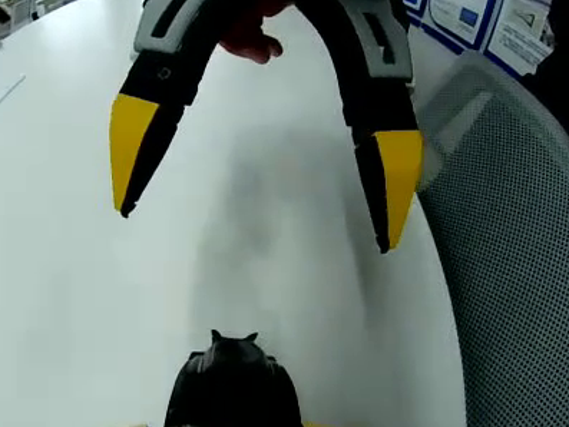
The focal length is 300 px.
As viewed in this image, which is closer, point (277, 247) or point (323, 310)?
point (323, 310)

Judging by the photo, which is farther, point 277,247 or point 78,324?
point 277,247

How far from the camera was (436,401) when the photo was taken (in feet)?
0.513

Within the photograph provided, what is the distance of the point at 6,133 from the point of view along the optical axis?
10.36 inches

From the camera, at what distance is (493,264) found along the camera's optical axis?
8.29 inches

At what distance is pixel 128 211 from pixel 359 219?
176 mm

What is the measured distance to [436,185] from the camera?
0.294 meters

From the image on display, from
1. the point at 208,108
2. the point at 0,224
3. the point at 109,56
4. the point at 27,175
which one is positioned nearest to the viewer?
the point at 0,224

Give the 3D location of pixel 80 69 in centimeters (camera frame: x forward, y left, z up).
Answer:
(38.4, 31.4, 26.2)

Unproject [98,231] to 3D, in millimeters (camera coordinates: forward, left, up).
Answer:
(192, 134, -8)

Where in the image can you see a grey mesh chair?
[543,317]

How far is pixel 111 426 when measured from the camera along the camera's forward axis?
0.372 ft

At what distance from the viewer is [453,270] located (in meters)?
0.241

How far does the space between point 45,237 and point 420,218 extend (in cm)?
31.5

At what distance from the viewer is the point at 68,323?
0.476 feet

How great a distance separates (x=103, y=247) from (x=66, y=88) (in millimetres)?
326

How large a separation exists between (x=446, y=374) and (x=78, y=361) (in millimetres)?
242

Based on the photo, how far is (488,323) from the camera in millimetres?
195
